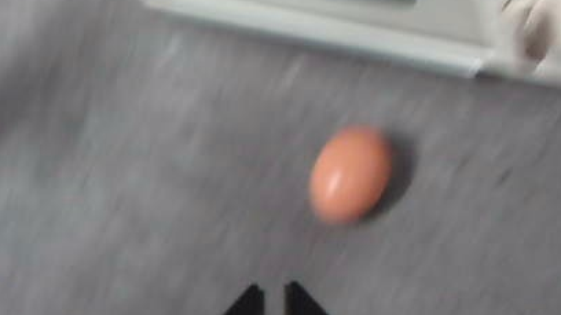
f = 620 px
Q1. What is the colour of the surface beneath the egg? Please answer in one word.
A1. Grey

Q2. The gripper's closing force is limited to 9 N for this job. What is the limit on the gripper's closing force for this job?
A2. 9 N

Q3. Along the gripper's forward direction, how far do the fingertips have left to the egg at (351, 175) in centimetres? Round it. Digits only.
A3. 21

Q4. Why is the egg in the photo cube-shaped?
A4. The egg is not cube-shaped; it is oval.

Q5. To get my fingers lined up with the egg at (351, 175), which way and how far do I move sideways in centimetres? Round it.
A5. right 4

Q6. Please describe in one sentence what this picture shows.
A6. A brown egg rests on a grey surface, with part of a pale object along the top edge and dark gripper tips at the bottom.

